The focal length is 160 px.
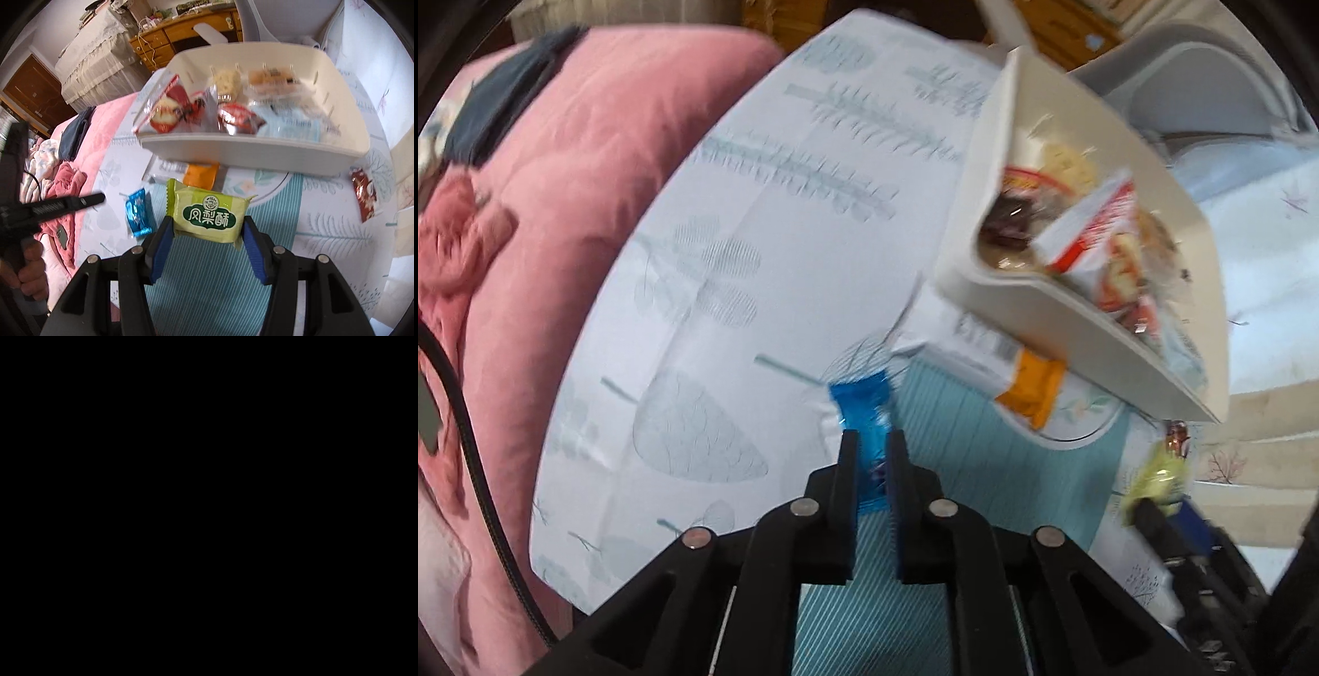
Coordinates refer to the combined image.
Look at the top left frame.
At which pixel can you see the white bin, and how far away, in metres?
(259, 155), 0.178 metres

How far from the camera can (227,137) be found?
15.6 cm

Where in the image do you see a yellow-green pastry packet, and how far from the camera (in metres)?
(209,209), 0.112 metres

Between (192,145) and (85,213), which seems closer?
(192,145)

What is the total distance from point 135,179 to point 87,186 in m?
0.437

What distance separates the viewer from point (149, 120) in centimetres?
17.2

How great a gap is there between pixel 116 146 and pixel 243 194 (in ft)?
1.044

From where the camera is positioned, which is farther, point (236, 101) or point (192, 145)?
point (236, 101)

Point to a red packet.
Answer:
(364,194)

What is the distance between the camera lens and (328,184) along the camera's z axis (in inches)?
7.13

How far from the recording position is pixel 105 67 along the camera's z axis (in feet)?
3.170

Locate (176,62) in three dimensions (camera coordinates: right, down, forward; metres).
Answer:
(-0.067, -0.243, 0.267)

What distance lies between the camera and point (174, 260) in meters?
0.207

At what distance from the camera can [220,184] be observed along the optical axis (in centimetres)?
22.9

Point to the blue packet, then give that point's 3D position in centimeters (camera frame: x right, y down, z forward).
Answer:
(137,215), at (-10.7, 5.8, 22.2)

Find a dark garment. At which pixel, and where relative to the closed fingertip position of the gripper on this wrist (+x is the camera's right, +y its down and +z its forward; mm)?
(75, 134), offset (-789, -289, 547)

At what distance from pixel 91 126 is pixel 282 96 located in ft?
3.189

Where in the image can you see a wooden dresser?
(181, 34)

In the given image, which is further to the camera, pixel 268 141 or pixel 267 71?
pixel 267 71

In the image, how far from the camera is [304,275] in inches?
2.47

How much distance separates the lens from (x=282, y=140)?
0.448 ft

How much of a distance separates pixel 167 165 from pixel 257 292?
0.231m

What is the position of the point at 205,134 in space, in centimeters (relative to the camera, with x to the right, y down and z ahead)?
(-0.3, -4.4, 16.2)
